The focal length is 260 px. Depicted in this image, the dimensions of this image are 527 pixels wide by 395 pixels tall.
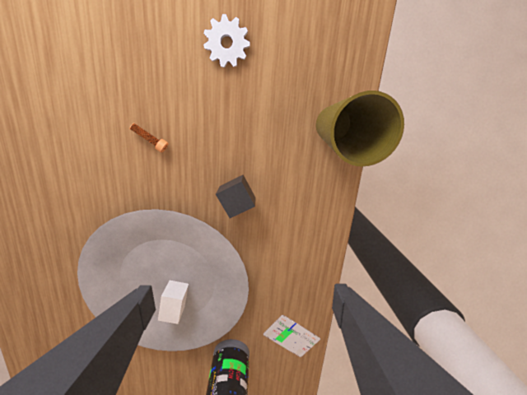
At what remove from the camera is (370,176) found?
1.14 m

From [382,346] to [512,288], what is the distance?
1.82 meters

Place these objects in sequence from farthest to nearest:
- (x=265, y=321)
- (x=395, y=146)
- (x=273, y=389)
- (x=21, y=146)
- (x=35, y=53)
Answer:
(x=273, y=389)
(x=265, y=321)
(x=21, y=146)
(x=35, y=53)
(x=395, y=146)

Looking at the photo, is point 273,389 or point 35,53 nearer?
point 35,53

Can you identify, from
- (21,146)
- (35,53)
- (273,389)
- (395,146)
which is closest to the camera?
(395,146)

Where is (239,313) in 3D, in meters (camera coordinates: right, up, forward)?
(-0.038, -0.182, 0.403)

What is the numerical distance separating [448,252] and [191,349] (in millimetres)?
1319

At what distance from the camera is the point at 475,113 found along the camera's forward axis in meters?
1.06

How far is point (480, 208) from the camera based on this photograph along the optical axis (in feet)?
3.91

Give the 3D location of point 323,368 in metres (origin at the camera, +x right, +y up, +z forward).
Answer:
(0.355, -1.002, 1.505)

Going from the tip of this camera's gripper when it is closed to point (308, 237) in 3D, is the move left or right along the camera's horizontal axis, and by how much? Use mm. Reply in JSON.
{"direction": "right", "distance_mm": 78}

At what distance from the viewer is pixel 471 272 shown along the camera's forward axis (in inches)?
51.41

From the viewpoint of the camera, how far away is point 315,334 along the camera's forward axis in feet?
1.45

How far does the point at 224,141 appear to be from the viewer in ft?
1.10

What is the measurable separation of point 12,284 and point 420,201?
53.52 inches

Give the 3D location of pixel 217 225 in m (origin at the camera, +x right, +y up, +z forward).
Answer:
(-0.067, -0.040, 0.374)

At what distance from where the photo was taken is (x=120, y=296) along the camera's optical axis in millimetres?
404

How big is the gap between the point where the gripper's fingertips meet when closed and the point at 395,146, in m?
0.19

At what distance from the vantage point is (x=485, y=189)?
1163 mm

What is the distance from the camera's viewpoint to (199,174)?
0.35 metres

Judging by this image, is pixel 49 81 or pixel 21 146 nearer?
pixel 49 81

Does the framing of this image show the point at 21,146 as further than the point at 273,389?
No

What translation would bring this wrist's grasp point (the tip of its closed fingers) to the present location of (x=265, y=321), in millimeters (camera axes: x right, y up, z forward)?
(13, -153, 289)

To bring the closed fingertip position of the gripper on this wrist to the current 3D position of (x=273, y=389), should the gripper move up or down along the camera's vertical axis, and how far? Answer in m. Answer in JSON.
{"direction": "down", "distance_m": 0.308}

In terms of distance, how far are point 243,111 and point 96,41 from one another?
0.604 feet

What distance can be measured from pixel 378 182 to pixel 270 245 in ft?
3.02

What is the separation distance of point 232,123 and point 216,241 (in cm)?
16.5
